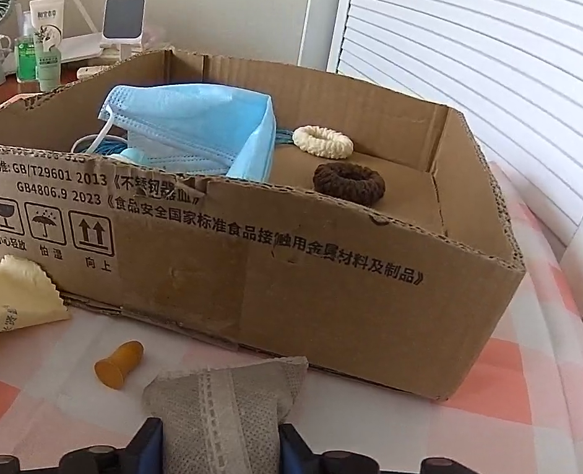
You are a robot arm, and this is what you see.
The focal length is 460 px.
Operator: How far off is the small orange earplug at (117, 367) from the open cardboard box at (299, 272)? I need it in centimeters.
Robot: 8.1
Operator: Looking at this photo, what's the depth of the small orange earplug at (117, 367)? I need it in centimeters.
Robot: 16.9
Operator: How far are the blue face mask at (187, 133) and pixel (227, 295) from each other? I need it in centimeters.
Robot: 12.6
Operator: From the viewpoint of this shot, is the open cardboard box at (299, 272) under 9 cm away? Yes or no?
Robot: No.
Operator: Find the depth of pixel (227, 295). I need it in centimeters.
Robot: 18.0
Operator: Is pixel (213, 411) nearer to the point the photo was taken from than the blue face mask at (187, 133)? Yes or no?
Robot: Yes.
